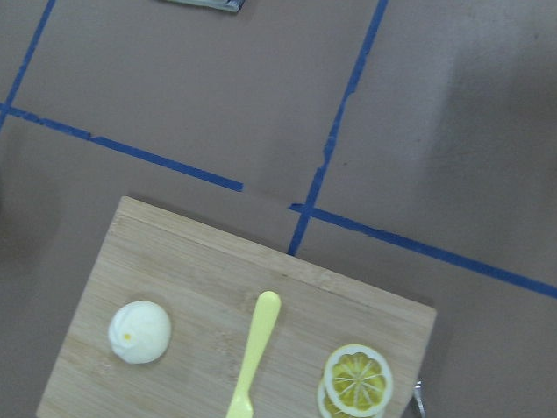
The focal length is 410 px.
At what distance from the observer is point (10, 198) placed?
1.557 ft

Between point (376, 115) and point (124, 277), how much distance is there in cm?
30.5

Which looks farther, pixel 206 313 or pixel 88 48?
pixel 88 48

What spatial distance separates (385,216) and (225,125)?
0.193 m

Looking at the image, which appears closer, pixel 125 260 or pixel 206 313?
pixel 206 313

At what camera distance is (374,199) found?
394 millimetres

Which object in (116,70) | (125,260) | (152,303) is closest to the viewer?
(152,303)

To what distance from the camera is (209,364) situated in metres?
0.384

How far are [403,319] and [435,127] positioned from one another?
0.186 metres

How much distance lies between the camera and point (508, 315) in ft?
1.169

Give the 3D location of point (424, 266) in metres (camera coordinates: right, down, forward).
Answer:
(0.136, 0.054, 0.375)

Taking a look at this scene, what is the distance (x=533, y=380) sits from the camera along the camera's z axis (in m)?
0.345

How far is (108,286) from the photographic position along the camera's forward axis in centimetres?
41.7

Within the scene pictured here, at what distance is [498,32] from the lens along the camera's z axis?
39.8cm

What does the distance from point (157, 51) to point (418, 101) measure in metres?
0.297

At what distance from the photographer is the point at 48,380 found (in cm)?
42.8

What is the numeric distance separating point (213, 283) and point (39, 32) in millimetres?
391

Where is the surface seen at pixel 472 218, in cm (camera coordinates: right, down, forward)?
(17.9, 0.9, 37.5)

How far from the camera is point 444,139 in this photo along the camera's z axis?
39.1cm

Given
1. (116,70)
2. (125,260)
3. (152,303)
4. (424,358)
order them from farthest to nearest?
(116,70) → (125,260) → (152,303) → (424,358)

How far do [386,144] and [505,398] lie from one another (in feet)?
0.819

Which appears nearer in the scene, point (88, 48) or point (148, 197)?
point (148, 197)

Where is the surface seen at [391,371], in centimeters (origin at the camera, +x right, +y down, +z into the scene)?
(9.8, 14.1, 35.2)
